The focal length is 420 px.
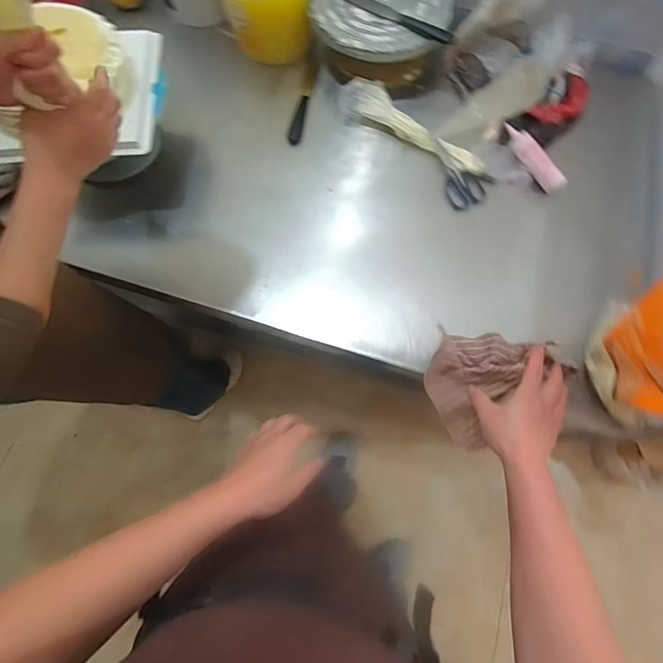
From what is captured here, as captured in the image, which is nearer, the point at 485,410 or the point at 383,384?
the point at 485,410

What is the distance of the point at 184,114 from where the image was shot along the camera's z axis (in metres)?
0.867

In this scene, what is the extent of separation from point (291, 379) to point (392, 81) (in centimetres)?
102.2

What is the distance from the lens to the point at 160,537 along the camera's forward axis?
428mm

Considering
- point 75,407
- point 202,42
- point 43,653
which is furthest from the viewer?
point 75,407

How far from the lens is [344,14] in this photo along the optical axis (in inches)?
30.38

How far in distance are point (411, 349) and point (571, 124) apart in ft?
1.993

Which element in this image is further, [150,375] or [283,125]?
[150,375]

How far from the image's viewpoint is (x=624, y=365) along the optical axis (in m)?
0.540

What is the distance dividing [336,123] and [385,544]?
46.96 inches

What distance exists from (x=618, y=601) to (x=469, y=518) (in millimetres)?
588

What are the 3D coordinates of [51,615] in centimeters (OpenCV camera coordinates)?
(-20.5, 20.9, 37.2)

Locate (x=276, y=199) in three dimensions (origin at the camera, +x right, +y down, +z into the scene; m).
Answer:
(-0.102, -0.261, 0.809)

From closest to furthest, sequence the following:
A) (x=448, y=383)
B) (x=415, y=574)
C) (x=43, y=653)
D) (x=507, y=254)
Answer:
(x=43, y=653)
(x=448, y=383)
(x=507, y=254)
(x=415, y=574)

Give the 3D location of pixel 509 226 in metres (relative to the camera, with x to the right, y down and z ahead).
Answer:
(0.337, -0.198, 0.734)

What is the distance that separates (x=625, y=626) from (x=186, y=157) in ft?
6.001

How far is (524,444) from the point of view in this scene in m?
0.490

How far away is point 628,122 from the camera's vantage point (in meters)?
0.877

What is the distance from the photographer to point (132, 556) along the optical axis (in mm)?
413

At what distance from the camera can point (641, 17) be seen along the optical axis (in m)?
0.750

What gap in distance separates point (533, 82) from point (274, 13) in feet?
1.785

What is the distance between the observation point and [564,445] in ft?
4.837
